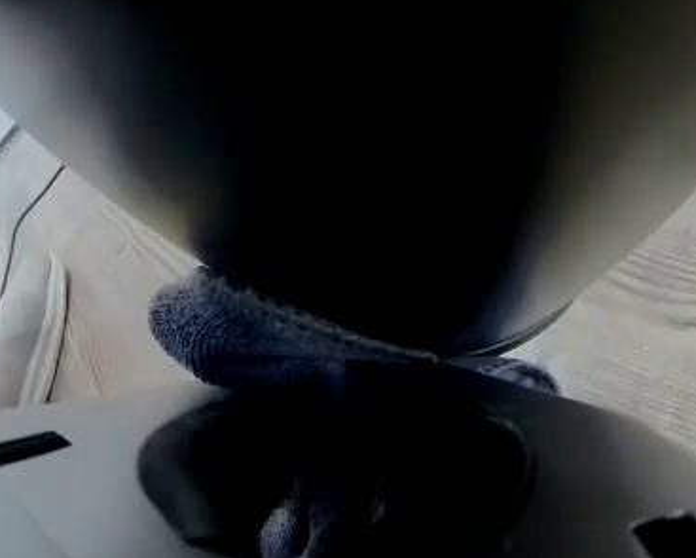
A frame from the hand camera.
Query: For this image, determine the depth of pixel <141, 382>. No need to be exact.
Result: The camera is 17 cm from pixel <141, 382>.
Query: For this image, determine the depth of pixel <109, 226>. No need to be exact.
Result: The camera is 25 cm from pixel <109, 226>.
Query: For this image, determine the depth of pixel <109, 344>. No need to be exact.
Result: The camera is 19 cm from pixel <109, 344>.
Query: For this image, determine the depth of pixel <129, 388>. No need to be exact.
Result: The camera is 17 cm from pixel <129, 388>.
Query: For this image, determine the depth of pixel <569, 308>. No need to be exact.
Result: The camera is 12 cm from pixel <569, 308>.
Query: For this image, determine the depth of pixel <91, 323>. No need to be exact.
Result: The camera is 20 cm from pixel <91, 323>.
